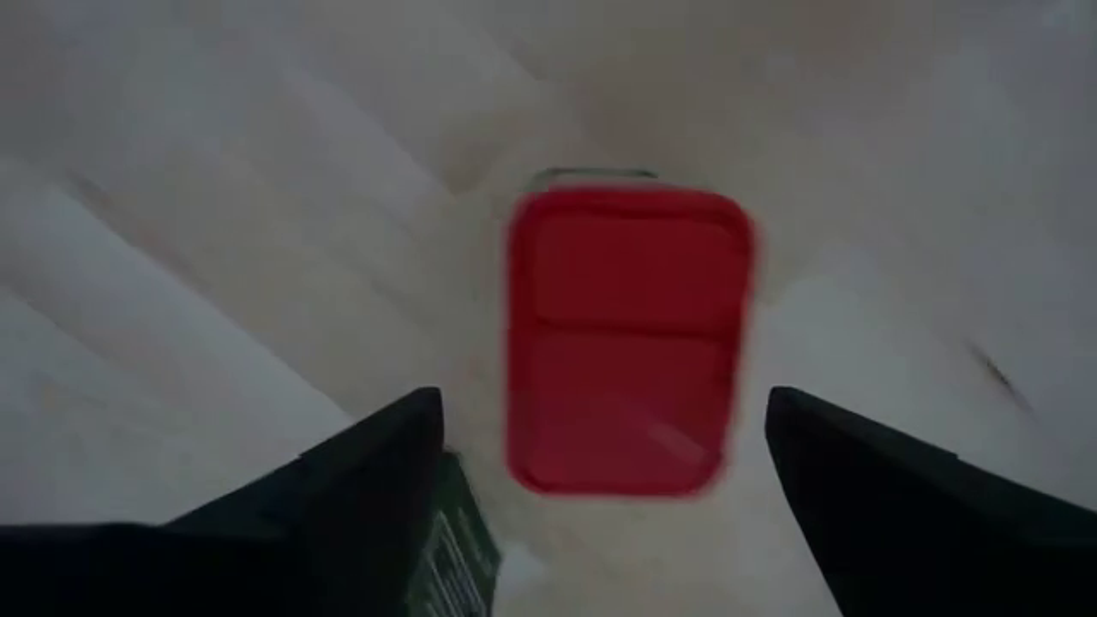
(1) will need to grip the lid at (x=629, y=256), how wide is it
(a) 2.6 centimeters
(b) 1.5 centimeters
(c) 7.5 centimeters
(d) 4.4 centimeters
Solution: (d) 4.4 centimeters
(2) length the lid at (x=629, y=256) please
(a) 29.2 centimeters
(b) 63.0 centimeters
(c) 13.6 centimeters
(d) 6.3 centimeters
Solution: (d) 6.3 centimeters
